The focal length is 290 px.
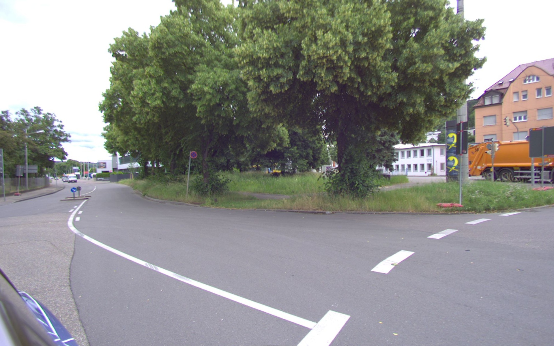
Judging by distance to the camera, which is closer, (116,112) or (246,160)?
(116,112)

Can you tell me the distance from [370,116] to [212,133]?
9.51 meters

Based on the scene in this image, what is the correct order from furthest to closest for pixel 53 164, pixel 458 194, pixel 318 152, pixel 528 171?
pixel 53 164 → pixel 318 152 → pixel 528 171 → pixel 458 194

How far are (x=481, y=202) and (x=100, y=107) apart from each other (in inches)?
969

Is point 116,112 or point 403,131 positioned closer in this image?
point 403,131

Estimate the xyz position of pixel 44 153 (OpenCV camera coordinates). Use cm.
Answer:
(-4008, -310, 5063)

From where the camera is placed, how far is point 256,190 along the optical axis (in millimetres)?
24044

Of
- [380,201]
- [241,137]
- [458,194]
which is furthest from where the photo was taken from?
[241,137]

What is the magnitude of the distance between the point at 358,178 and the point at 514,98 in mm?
49770

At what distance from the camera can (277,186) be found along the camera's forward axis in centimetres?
2533

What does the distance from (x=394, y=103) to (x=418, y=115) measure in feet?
7.01

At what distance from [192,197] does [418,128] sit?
488 inches

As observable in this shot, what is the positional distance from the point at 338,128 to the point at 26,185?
44350 millimetres

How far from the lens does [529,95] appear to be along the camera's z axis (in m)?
44.8

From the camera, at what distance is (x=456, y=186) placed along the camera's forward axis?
16.0 metres

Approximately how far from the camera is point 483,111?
1947 inches

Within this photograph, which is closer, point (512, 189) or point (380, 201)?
point (380, 201)

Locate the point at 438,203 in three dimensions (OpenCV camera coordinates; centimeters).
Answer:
(635, 117, 1101)

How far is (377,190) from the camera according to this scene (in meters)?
12.8

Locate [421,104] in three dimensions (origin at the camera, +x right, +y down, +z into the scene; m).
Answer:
(5.43, -2.38, 10.50)

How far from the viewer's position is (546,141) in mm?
15326

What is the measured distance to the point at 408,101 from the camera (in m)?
10.9

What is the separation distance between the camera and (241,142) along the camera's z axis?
68.6 ft
